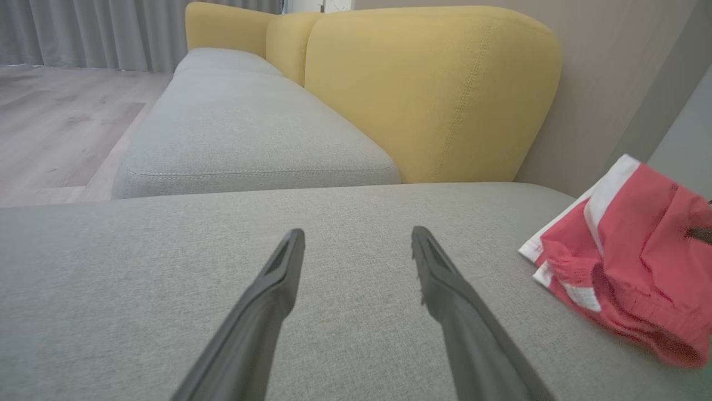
is point x=53, y=260 nearer to camera compared to point x=382, y=197
Answer yes or no.
Answer:
Yes.
Does point x=517, y=159 sit beyond the 130 cm mark from the camera? Answer yes or no.
Answer:
No.
Depth estimate for the yellow backrest at x=434, y=94, please. Answer in a sentence.
Answer:
The yellow backrest at x=434, y=94 is at a depth of 58.5 cm.
Let me know the depth of point x=394, y=192. Answer in a sentence.
Answer:
The distance between the camera and point x=394, y=192 comes out to 41.1 cm.
